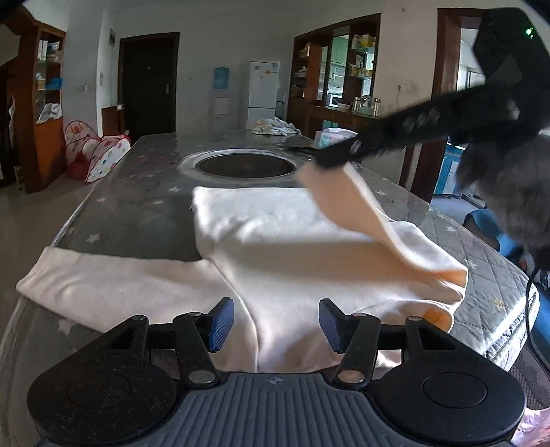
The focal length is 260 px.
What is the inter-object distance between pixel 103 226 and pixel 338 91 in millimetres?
4342

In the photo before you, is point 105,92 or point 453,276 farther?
point 105,92

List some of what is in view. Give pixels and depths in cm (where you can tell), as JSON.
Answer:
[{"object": "tissue pack", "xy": [332, 138]}, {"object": "grey star-patterned table", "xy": [138, 213], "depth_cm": 34.0}, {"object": "round recessed burner", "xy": [246, 167], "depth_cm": 57.3}, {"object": "pale cream long-sleeved garment", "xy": [275, 241], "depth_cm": 29.2}]

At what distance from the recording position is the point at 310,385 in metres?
0.056

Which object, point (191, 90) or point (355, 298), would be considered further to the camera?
point (191, 90)

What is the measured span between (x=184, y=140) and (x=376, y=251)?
31.65 inches

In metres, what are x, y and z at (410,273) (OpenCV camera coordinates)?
(0.140, 0.033, 0.243)

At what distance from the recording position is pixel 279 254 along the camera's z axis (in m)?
0.269

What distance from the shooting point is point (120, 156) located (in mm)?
2388

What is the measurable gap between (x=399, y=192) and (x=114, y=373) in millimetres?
593

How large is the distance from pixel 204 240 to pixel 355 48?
3359 millimetres

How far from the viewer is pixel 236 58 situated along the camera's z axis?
3460mm

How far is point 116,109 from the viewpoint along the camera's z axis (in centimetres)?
291.2

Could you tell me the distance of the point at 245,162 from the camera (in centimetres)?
60.2

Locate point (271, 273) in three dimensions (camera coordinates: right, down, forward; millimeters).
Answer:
(-6, 29, 240)

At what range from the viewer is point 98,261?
0.230 m

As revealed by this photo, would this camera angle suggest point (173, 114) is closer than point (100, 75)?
No

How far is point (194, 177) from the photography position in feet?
1.597
